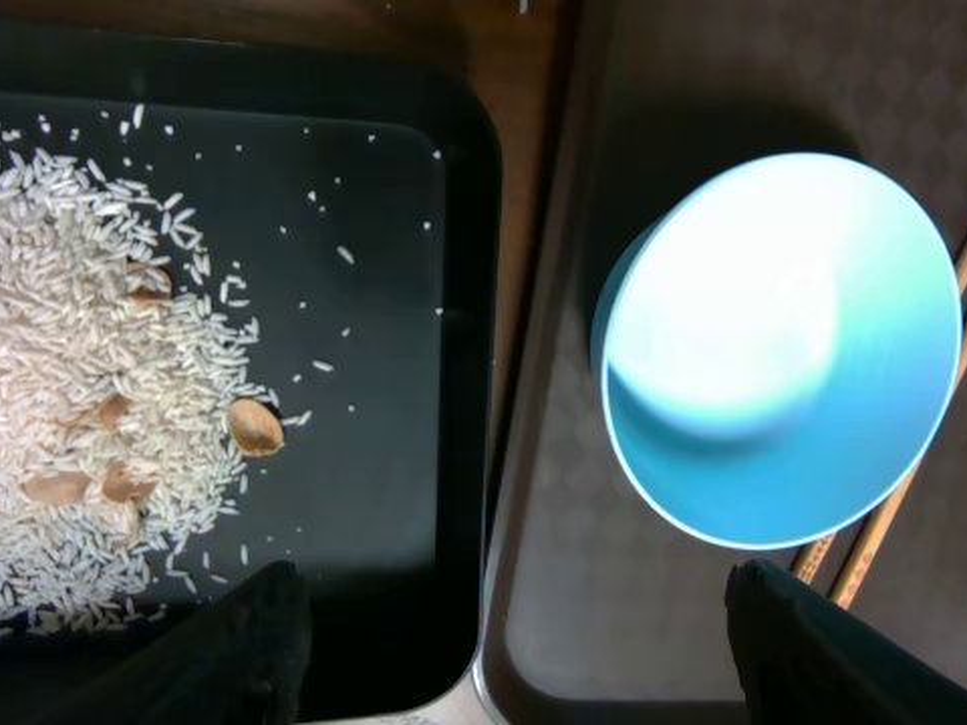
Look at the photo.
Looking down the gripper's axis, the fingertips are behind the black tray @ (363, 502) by 10.8 centimetres.
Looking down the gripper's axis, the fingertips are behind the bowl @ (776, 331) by 14.9 centimetres.
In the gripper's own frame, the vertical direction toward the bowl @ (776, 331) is down.
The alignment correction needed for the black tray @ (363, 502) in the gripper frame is 5.1 centimetres left and 6.8 centimetres down.
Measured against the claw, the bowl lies right.
